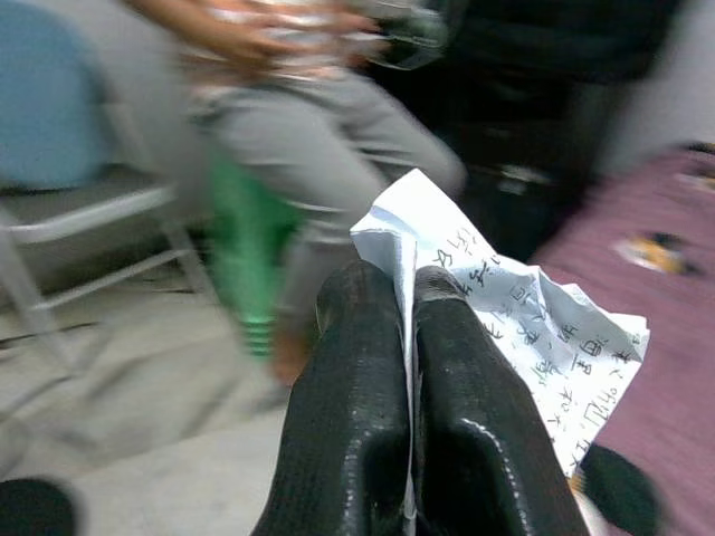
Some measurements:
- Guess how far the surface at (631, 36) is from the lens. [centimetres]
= 88.9
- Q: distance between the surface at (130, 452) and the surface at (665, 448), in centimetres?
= 94.6
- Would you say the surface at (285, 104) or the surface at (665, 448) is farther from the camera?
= surface at (285, 104)
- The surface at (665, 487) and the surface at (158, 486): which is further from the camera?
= surface at (158, 486)
